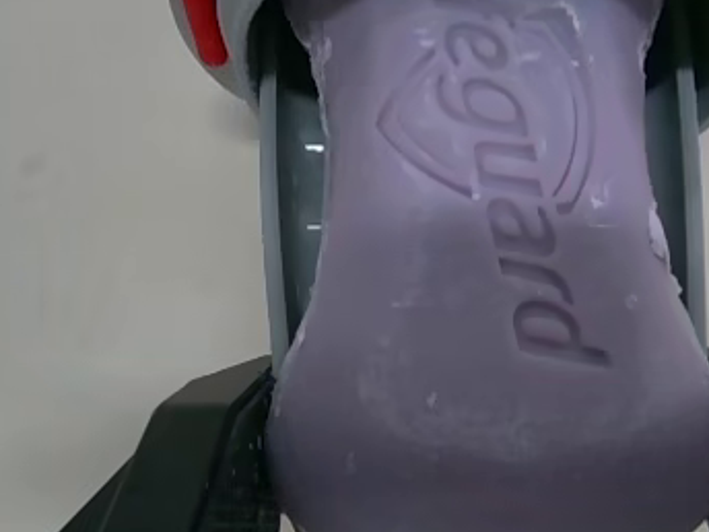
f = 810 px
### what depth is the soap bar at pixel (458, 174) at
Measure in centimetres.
7.8 centimetres

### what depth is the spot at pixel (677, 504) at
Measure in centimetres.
7.4 centimetres

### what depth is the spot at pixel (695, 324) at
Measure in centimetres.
9.1 centimetres

